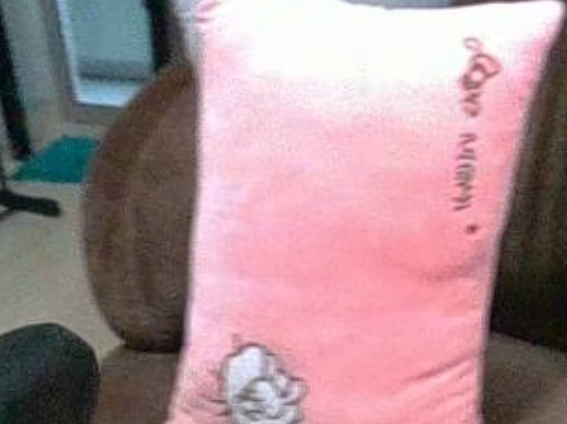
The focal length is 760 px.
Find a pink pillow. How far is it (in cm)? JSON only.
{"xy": [363, 125], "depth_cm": 56.3}
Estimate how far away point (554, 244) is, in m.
0.780
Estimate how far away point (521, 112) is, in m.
0.574
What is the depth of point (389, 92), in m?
0.560
